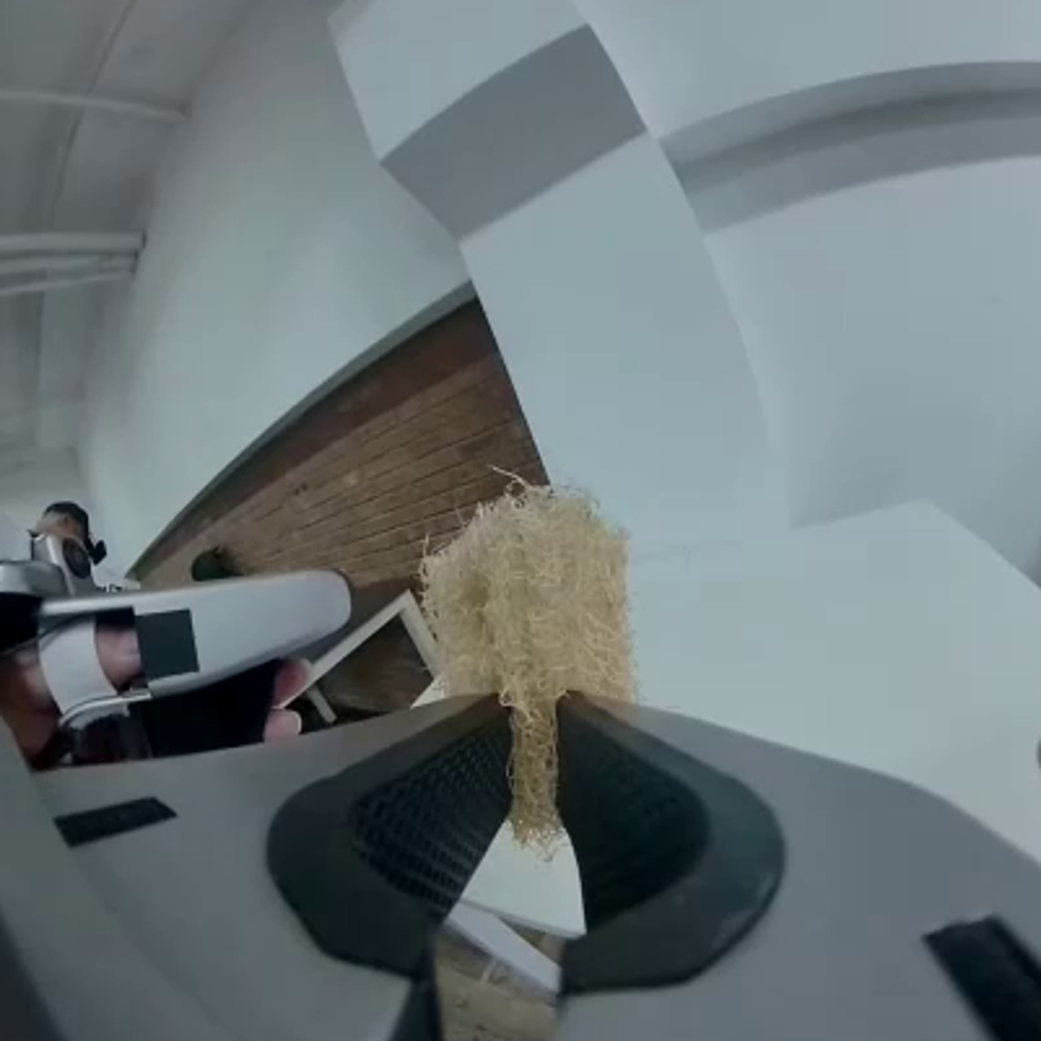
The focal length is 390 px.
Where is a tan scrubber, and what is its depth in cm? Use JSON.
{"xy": [525, 593], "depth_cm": 10.8}
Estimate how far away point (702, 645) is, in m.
0.44
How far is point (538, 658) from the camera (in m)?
0.11
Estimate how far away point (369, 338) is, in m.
0.87
